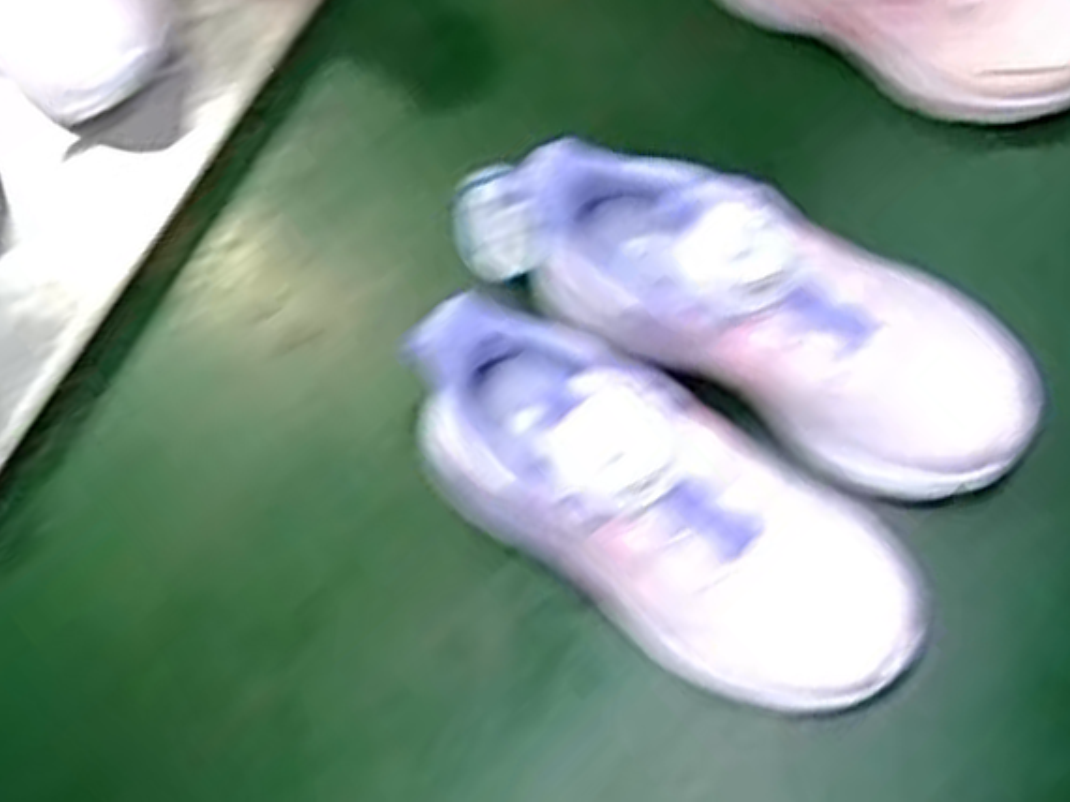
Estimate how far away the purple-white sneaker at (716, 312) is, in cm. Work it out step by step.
Edges: (482, 168), (1012, 468)
Real span across the view ~ 25.1 cm
Apparent span = sqrt((1012 - 482)**2 + (468 - 168)**2) = 609 px
Focal length ~ 1400 px
Distance from the camera = focal length * real span / apparent span = 1400 * 25.1 / 609 = 57.7 cm
